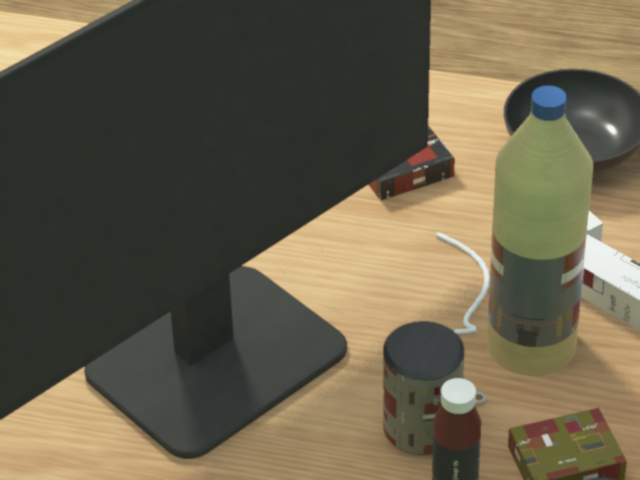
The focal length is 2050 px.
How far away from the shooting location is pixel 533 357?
1.96 metres

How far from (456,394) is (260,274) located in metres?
0.36

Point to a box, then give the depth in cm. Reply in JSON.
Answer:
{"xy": [567, 448], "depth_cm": 187.7}

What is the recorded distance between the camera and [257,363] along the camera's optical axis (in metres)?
1.99

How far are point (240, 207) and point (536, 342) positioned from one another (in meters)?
0.31

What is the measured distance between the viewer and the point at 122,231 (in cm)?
179.2

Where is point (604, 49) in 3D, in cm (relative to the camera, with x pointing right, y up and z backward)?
(47.6, 31.9, -343.3)

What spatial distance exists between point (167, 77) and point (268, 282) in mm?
391

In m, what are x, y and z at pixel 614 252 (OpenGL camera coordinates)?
(0.294, -0.012, -2.046)

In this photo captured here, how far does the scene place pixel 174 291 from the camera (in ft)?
6.20

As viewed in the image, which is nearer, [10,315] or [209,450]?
[10,315]

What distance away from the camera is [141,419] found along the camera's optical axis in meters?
1.94

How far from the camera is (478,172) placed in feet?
7.22

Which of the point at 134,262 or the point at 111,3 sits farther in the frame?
the point at 111,3

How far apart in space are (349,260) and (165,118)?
405mm

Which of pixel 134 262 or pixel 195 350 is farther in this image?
pixel 195 350

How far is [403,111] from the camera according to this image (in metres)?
2.00

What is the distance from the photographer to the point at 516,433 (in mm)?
1892

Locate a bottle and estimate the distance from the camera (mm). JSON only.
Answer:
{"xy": [456, 433], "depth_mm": 1797}
